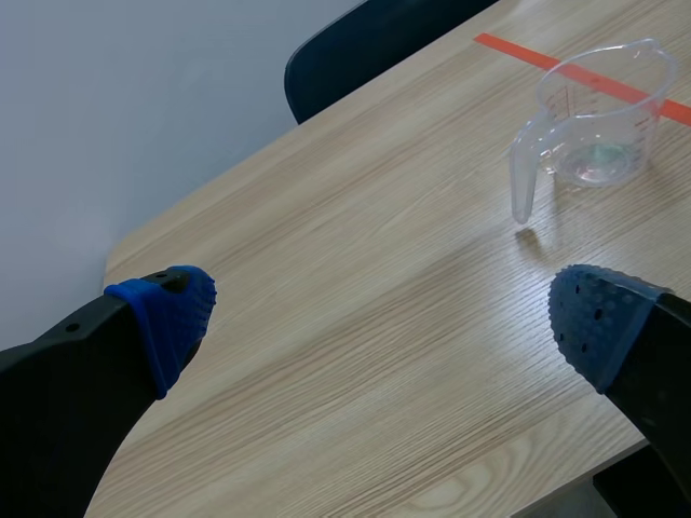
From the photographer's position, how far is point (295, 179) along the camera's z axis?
22.68 inches

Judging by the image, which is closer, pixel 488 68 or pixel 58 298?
pixel 488 68

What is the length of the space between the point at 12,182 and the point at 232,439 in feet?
1.56

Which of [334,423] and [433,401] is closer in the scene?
[433,401]

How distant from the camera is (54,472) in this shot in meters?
0.07

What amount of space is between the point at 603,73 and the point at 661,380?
0.37 m

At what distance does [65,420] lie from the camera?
0.07 metres

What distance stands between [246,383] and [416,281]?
183 millimetres

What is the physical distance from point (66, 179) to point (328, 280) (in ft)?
1.49

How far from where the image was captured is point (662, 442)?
7.6cm

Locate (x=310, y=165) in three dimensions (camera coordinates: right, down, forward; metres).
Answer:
(-0.053, -0.139, 0.582)

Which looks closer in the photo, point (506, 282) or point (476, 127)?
point (506, 282)

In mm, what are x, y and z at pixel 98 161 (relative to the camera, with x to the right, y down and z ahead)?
(-387, -164, 651)

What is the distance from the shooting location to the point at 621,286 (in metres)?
0.08

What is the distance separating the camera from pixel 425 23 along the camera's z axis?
0.68 metres

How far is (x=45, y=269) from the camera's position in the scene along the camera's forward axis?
1.926 feet

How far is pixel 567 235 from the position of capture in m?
0.35
